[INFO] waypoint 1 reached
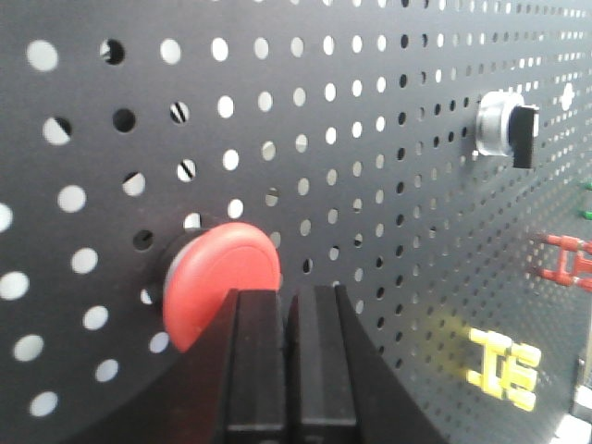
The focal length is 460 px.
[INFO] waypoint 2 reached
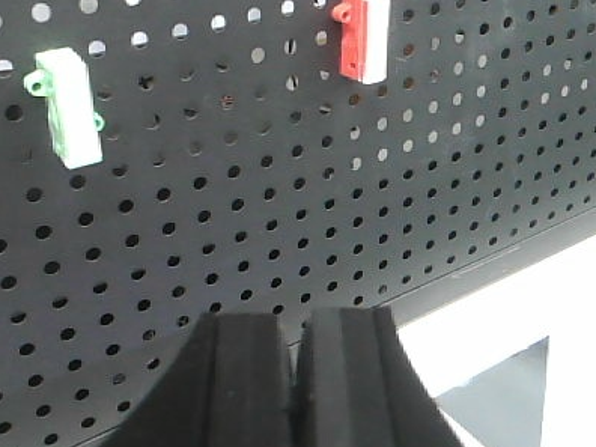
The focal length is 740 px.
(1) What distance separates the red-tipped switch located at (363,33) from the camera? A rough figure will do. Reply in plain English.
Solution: The camera sees the red-tipped switch located at (363,33) at a depth of 12 inches.
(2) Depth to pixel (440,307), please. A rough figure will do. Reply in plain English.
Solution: The scene depth at pixel (440,307) is 17 inches.
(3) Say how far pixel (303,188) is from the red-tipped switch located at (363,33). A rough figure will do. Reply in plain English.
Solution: The distance separating pixel (303,188) and the red-tipped switch located at (363,33) is roughly 3 inches.
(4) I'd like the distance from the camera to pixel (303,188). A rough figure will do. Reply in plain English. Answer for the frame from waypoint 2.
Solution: Pixel (303,188) is at a depth of 13 inches.
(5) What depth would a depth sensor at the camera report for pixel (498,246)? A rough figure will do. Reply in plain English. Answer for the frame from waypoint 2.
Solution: The range from the camera to pixel (498,246) is 17 inches.
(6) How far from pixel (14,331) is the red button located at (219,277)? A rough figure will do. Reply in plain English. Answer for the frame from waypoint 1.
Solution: The distance of the red button located at (219,277) from pixel (14,331) is about 2 inches.
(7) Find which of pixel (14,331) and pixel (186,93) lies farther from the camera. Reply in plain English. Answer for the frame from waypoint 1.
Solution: Between pixel (14,331) and pixel (186,93), the one lying at greater depth is pixel (186,93).
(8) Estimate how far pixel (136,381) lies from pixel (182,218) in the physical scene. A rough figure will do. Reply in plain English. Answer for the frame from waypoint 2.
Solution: Taking depth into account, pixel (182,218) and pixel (136,381) are 3 inches apart.
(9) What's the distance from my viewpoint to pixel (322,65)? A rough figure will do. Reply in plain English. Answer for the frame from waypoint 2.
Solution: The estimated depth of pixel (322,65) from the camera is 12 inches.
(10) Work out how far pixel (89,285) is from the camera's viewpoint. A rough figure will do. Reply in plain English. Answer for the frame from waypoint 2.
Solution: From where the picture was taken, pixel (89,285) is about 12 inches away.
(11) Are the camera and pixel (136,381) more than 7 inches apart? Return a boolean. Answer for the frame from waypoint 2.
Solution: true
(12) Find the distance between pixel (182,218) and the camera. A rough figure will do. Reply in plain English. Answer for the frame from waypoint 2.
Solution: The estimated depth of pixel (182,218) from the camera is 12 inches.
